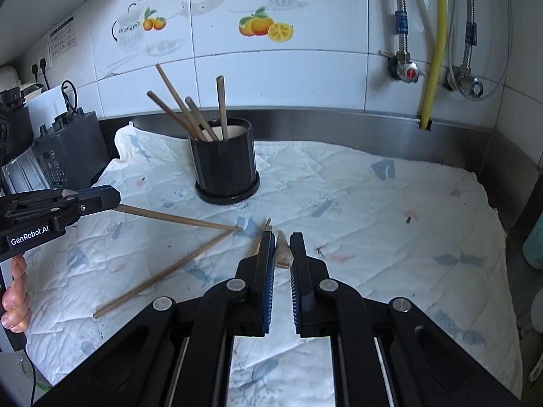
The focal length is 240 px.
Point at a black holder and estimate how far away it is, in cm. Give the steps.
Position in the image: (228, 177)
Edges: (194, 166), (254, 157)
Apparent size = √((254 - 194)² + (166 - 157)²) = 61 px
Actual size ≈ 9.7 cm
Distance = focal length · actual size / apparent size = 240 · 9.7 / 61 = 38.2 cm
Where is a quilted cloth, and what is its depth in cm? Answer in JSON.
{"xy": [414, 229], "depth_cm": 30.0}
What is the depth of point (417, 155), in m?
0.411
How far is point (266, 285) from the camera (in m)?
0.082
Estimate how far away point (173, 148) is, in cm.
48.7
